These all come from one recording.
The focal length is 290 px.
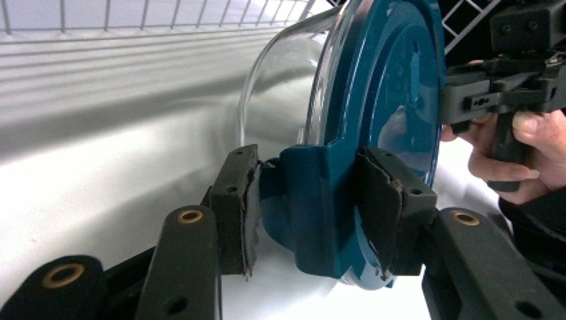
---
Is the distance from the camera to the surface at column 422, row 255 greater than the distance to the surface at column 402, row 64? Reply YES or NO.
NO.
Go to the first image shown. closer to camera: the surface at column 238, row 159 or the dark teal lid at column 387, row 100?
The surface at column 238, row 159.
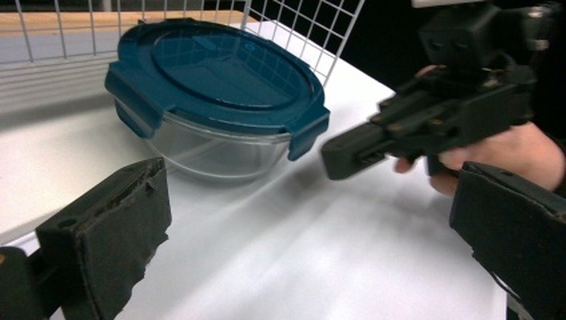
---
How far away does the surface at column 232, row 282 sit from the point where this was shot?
~7.2 inches.
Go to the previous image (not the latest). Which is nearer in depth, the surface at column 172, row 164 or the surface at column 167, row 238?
The surface at column 167, row 238.
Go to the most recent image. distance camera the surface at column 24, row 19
~11.6 inches.
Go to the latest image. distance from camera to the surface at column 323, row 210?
~9.9 inches.
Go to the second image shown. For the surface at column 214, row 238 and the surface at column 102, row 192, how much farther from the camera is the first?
~5.2 inches.
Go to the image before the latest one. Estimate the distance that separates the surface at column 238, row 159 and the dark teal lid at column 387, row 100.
~3.2 inches.
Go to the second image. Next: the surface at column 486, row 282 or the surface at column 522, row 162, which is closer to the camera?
The surface at column 522, row 162.
